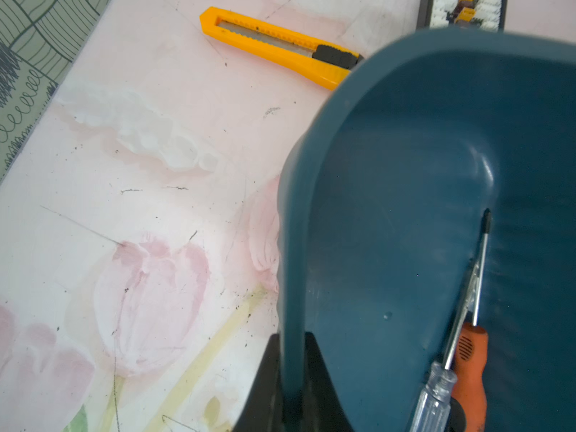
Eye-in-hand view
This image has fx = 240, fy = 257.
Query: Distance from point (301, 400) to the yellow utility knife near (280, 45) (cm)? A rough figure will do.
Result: approx 23 centimeters
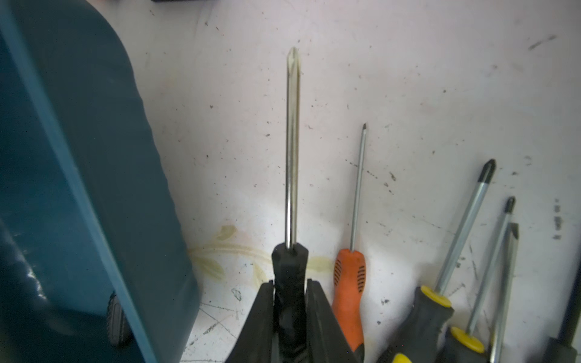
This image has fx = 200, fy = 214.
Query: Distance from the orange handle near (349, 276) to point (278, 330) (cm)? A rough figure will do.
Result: approx 6 centimeters
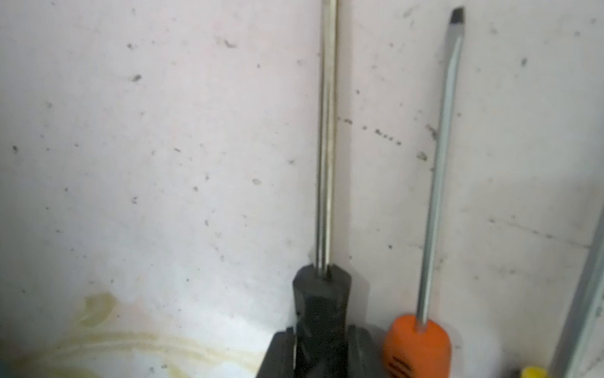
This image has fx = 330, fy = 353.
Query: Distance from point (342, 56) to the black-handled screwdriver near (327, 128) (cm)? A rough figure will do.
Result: approx 2 centimeters
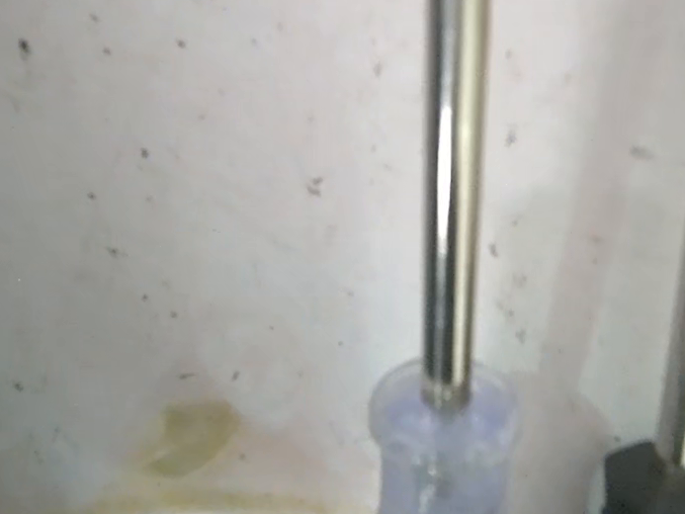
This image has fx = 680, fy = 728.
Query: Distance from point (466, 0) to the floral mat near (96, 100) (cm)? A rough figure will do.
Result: approx 5 centimeters
